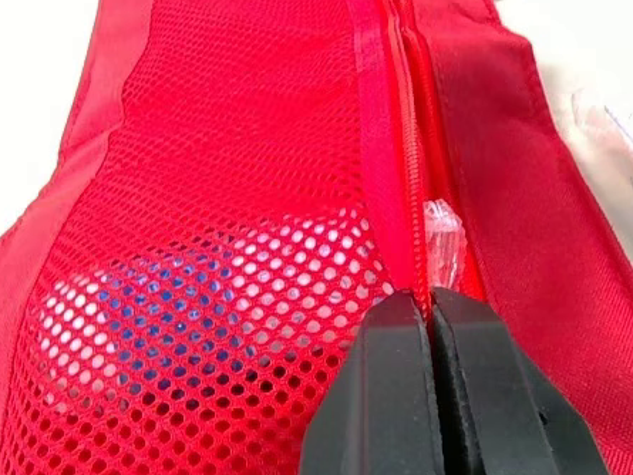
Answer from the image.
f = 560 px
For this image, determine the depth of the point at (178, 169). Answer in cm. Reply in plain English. Maybe 16.0 cm.
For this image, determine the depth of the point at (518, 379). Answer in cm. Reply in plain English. Maybe 6.4 cm.
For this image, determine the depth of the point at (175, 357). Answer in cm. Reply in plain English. Maybe 11.6 cm.
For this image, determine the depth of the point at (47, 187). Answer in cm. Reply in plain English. Maybe 19.9 cm.
